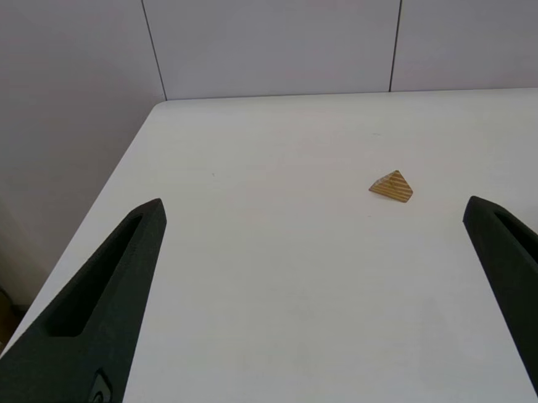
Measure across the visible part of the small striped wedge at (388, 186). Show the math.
Actual size ~ 3.8 cm
Opposite edges: (381, 176), (398, 201)
Size in the image = sqrt((398 - 381)**2 + (201 - 176)**2) = 30 px
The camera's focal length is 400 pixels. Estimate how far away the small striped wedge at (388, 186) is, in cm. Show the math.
Distance from the camera = focal length * actual size / size in the image = 400 * 3.8 / 30 = 50.7 cm
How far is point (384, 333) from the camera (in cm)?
33.3
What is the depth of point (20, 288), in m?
1.191
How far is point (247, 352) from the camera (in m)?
0.324
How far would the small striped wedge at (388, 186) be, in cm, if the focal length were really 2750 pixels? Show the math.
Distance from the camera = focal length * actual size / size in the image = 2750 * 3.8 / 30 = 348.3 cm
